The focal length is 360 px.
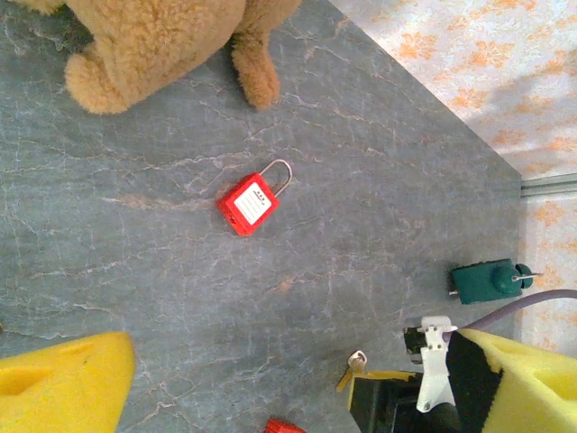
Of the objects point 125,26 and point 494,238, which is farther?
point 494,238

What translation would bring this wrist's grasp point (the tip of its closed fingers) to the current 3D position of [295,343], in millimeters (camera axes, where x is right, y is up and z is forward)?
(10, -94, 268)

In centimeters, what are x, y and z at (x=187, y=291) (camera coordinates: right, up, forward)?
(-8.1, -6.3, 29.9)

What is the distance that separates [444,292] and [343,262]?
0.224 metres

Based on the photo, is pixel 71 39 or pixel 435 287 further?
pixel 435 287

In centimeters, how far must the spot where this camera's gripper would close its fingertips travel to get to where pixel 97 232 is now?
21.9

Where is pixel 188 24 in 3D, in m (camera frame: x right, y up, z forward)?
(-0.053, 0.106, 0.194)

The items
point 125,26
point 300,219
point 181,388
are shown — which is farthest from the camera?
point 300,219

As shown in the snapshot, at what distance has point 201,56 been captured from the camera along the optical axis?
0.261 m

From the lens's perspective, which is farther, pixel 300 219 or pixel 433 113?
pixel 433 113

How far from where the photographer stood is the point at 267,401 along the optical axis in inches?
13.26

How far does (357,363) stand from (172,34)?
1.238ft

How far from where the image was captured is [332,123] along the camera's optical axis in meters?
0.416

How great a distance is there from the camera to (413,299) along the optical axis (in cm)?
48.6

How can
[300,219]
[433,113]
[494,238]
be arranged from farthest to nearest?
[494,238], [433,113], [300,219]

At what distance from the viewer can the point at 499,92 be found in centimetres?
52.8

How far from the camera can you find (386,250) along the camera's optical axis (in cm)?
45.8

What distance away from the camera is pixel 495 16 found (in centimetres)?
41.0

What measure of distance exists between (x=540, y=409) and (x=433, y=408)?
0.292 meters

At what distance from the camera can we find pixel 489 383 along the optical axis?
0.074m

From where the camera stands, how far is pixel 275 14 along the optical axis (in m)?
0.301

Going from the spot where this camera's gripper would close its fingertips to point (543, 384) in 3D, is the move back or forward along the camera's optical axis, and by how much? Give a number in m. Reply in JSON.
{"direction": "back", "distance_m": 0.030}

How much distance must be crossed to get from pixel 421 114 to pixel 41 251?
0.506 m

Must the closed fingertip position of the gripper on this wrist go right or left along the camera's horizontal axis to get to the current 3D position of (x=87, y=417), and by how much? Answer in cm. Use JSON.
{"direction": "left", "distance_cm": 4.4}

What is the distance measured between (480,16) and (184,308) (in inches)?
18.10

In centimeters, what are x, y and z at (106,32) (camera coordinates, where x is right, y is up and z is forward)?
(-9.5, 9.9, 18.9)

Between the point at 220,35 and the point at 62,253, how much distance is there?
0.620ft
